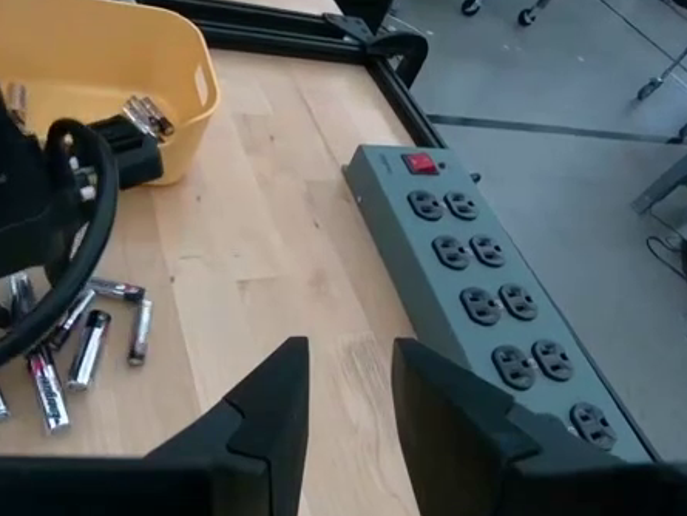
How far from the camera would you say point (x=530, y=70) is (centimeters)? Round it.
Its depth is about 325 centimeters.

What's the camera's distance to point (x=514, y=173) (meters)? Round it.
2.39 meters from the camera.

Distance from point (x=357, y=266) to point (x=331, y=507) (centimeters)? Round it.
Roughly 19 centimeters.

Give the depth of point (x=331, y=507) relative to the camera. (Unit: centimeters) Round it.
Close to 29 centimeters.

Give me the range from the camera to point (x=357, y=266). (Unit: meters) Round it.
That's 0.42 meters.

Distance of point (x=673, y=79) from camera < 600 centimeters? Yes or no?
Yes.

